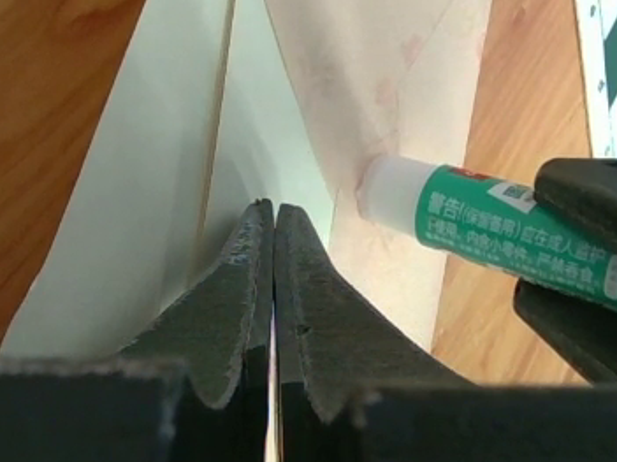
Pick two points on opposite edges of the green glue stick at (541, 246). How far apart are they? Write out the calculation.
Actual size ≈ 1.4 cm
Opposite edges: (529, 280), (553, 214)
Size in pixels = sqrt((553 - 529)^2 + (280 - 214)^2) = 70 px
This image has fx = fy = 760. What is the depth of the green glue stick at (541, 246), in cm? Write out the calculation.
Depth = focal length * actual size / size in pixels = 760 * 1.4 / 70 = 15.2 cm
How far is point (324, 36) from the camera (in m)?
0.161
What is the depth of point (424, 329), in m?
0.222
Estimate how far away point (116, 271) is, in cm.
12.7
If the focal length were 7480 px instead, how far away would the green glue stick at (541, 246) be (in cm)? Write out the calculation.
Depth = focal length * actual size / size in pixels = 7480 * 1.4 / 70 = 149.6 cm
